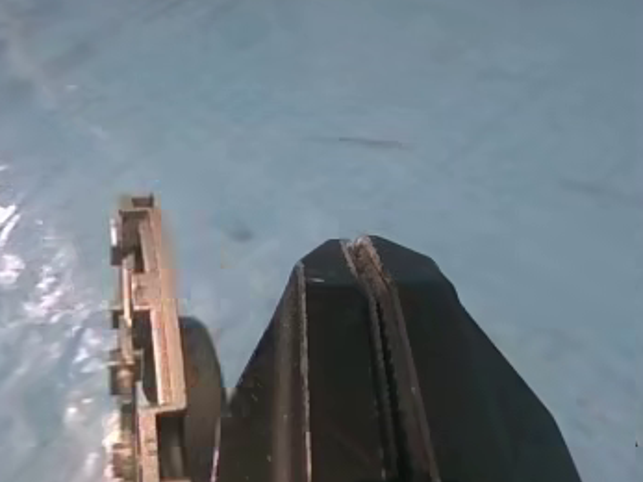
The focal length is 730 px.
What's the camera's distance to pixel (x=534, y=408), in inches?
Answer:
2.8 inches
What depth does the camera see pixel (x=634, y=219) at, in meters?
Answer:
0.233 meters
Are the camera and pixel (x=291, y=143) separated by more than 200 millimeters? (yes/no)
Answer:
yes
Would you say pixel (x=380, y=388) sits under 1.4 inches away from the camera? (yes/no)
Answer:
no
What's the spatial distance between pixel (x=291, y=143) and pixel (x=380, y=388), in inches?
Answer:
10.2 inches
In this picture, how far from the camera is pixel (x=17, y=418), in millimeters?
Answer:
240 millimeters
